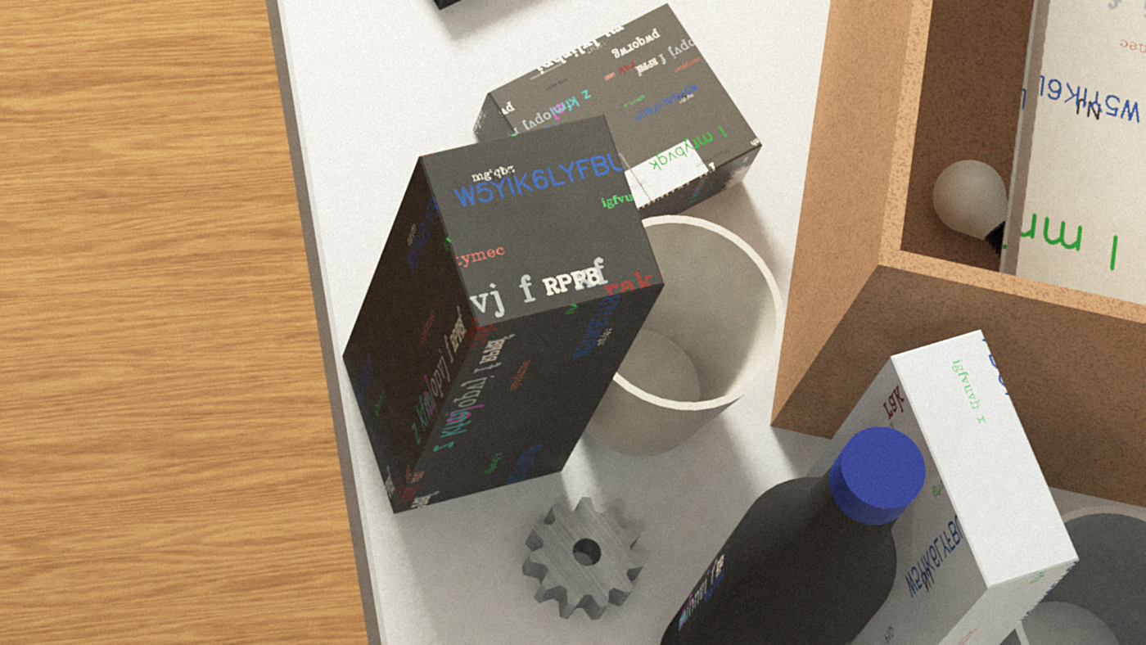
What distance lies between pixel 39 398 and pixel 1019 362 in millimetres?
972

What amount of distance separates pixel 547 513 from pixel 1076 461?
8.44 inches

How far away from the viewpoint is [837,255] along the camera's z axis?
1.603 metres

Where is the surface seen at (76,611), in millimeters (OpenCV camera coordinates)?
(-286, 166, 2377)

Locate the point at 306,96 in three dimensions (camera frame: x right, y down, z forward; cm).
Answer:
(-10.9, -9.2, 168.7)

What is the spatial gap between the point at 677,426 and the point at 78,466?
0.873m

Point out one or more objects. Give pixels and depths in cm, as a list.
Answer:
- box (966,503): 149.1 cm

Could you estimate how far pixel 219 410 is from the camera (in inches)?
96.06

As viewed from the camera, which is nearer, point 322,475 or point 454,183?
point 454,183

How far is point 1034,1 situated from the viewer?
1.679m

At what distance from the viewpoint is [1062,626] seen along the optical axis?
5.444 feet

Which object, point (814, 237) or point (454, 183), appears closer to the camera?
point (454, 183)

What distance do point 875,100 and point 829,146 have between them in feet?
0.269

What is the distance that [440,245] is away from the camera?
1.469m

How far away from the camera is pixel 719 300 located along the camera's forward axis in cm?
163.5

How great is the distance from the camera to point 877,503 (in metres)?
1.414

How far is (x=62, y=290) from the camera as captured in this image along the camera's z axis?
2449 millimetres

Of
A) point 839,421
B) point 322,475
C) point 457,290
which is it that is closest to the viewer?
point 457,290
